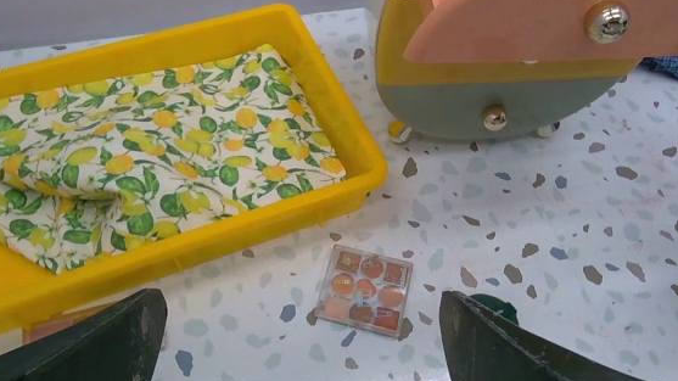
Moving the leaf-patterned cloth at pixel [105, 167] over to the small square palette requires a horizontal shift in the frame to the right.
Vertical direction in the photo, the small square palette to the leaf-patterned cloth at pixel [105, 167]: up.
